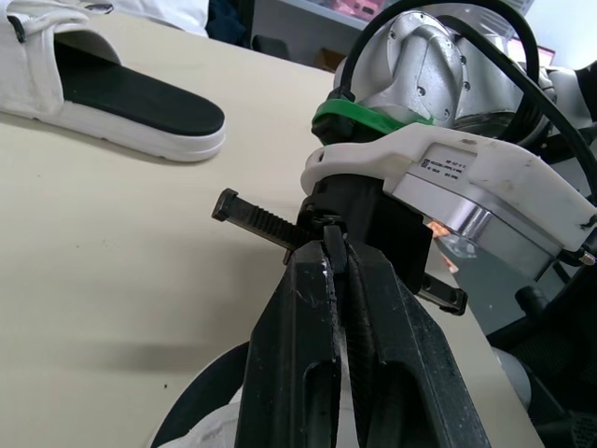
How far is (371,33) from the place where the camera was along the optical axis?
0.172 meters

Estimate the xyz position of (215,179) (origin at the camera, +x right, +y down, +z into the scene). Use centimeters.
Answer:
(-6.7, -3.6, 28.9)

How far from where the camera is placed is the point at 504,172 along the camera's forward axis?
0.321 feet

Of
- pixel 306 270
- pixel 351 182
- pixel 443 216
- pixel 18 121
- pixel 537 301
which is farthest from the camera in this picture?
pixel 537 301

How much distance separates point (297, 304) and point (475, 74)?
185 mm

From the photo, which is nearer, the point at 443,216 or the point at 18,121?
the point at 443,216

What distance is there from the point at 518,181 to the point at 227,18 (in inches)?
40.57

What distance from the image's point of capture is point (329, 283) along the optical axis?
7.5 centimetres

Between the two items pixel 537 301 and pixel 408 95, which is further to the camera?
pixel 537 301

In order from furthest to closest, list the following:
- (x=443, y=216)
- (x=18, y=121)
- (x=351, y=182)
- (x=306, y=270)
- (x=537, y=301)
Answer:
(x=537, y=301)
(x=18, y=121)
(x=351, y=182)
(x=443, y=216)
(x=306, y=270)

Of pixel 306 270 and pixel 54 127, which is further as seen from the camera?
pixel 54 127

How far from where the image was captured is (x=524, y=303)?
65.8 centimetres

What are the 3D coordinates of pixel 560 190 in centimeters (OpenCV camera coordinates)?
(7.1, -0.9, 9.8)

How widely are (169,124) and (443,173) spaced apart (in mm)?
227

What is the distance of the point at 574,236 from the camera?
0.102 meters

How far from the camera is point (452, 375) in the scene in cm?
6.1

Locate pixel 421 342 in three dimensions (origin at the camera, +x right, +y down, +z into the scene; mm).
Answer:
(21, 21, 64)

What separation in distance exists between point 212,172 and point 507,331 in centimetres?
65.1

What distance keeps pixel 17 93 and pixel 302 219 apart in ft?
0.742

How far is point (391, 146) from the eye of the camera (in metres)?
0.136

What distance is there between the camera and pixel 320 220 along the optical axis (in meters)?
0.158

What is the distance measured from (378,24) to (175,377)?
0.190 meters

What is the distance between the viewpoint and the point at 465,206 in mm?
104
